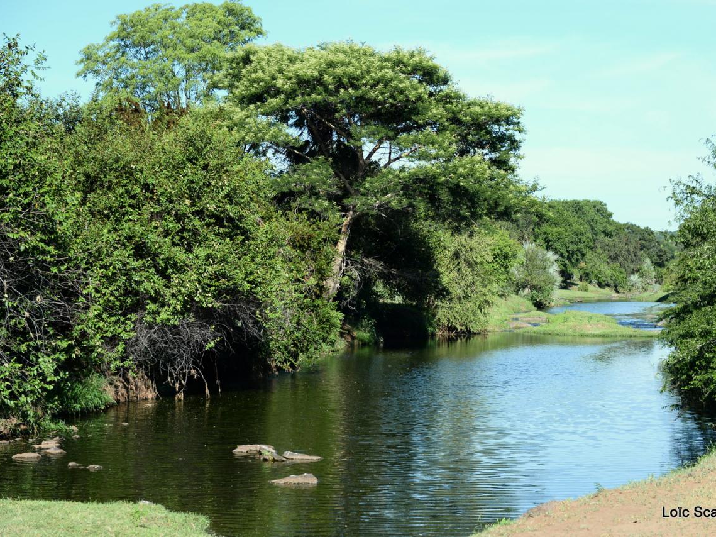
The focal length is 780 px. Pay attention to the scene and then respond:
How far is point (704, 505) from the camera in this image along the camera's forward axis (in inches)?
520

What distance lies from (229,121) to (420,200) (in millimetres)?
11803

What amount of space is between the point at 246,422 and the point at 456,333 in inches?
1545

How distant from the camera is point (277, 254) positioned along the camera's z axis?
3699 cm

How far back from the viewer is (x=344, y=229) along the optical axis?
48.3m

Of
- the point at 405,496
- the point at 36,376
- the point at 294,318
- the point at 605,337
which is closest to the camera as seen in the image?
the point at 405,496

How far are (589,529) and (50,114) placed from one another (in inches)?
1094

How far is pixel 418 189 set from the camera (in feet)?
151

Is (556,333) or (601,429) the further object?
(556,333)

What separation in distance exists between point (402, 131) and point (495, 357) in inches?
623

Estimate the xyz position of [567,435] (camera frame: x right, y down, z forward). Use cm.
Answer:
(724, 575, 2695)

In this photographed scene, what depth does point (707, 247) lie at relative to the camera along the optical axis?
88.7 ft

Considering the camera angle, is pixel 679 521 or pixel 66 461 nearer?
pixel 679 521

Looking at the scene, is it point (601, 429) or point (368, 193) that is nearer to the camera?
point (601, 429)

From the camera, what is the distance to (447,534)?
16.0 meters

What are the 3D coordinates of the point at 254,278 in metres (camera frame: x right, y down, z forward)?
(-4.13, 0.42, 31.51)

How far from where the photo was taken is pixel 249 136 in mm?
44152

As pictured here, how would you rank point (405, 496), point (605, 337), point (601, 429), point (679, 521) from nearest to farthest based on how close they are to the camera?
point (679, 521) → point (405, 496) → point (601, 429) → point (605, 337)

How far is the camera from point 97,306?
25.7 m

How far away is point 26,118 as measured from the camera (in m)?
24.7

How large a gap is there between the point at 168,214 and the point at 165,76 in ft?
133

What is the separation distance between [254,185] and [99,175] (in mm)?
6992

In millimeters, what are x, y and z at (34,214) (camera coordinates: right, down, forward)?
(-9128, -1537, 22302)
